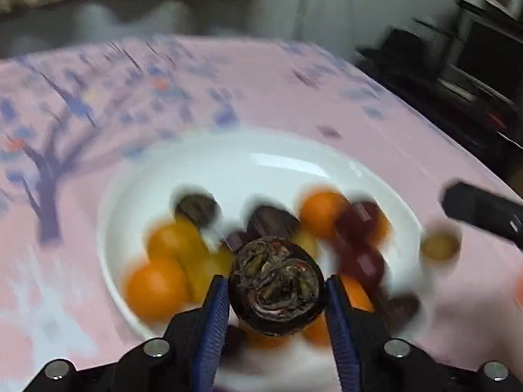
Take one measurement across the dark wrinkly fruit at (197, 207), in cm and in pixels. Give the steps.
Real size ≈ 3.2 cm
Edge pixels: (179, 198), (216, 217)
Apparent size = sqrt((216 - 179)^2 + (217 - 198)^2) = 42 px
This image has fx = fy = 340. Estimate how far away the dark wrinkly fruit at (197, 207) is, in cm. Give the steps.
Distance = focal length * real size / apparent size = 340 * 3.2 / 42 = 25.9 cm
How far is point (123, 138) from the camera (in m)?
0.351
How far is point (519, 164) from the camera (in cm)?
102.0
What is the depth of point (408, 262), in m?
0.261
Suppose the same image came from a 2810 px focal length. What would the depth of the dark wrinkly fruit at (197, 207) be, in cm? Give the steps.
Distance = focal length * real size / apparent size = 2810 * 3.2 / 42 = 214.1 cm
